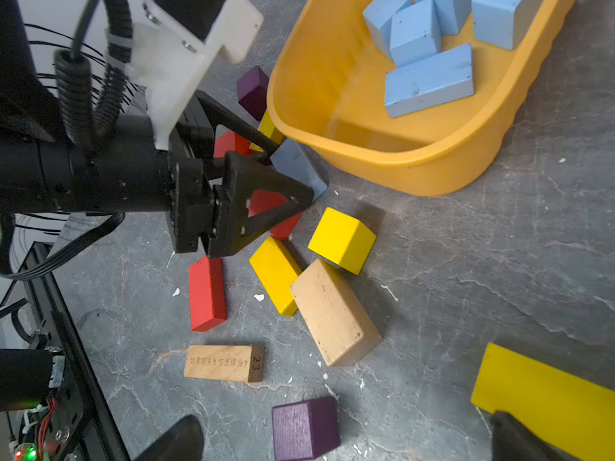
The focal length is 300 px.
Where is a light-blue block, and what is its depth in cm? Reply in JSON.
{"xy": [432, 81], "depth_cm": 20.5}
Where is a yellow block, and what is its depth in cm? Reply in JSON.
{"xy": [583, 417], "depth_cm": 12.7}
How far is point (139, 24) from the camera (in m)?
0.143
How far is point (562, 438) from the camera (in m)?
0.129
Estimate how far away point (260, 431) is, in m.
0.218
